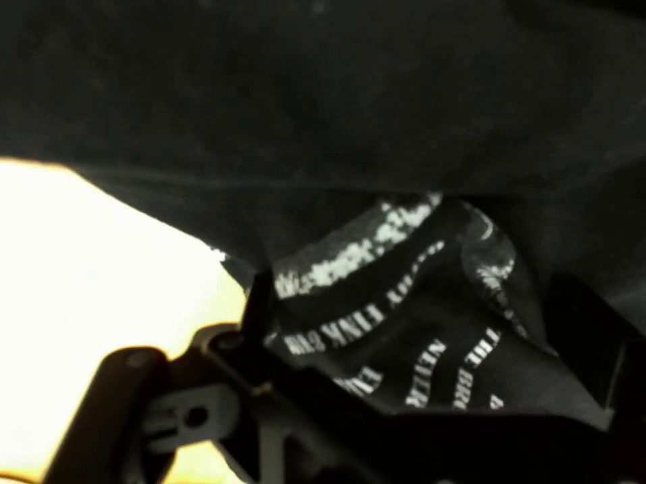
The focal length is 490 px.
<question>Now determine: the spot at (267, 442) or the spot at (539, 335), which is farther from the camera?</question>
<answer>The spot at (539, 335).</answer>
<question>I want to know how far the spot at (171, 234) is from the camera. Give it in centimetres. A rough figure will do. Write numbers in words.</question>
<answer>Twenty centimetres.</answer>
<question>Distance of the spot at (19, 312) relative to the spot at (171, 234)? Give it in centimetres. A rough figure will do. Write numbers in words.</question>
<answer>Eight centimetres.</answer>
<question>Where along the depth axis is the spot at (182, 313), counting from the camera? Give it in centimetres. A rough figure will do. Write numbers in words.</question>
<answer>Twenty-three centimetres.</answer>
<question>Depth estimate for the spot at (6, 384), please. Give it in centimetres. A rough figure will do. Write numbers in words.</question>
<answer>Twenty-four centimetres.</answer>
<question>Give me the depth of the spot at (19, 312). Give it in centimetres. A rough figure will do. Write numbers in words.</question>
<answer>Twenty-one centimetres.</answer>
<question>Please tell me the depth of the spot at (47, 425) as seen from the camera. Give it in centimetres. A rough figure will do. Write numbers in words.</question>
<answer>Twenty-seven centimetres.</answer>
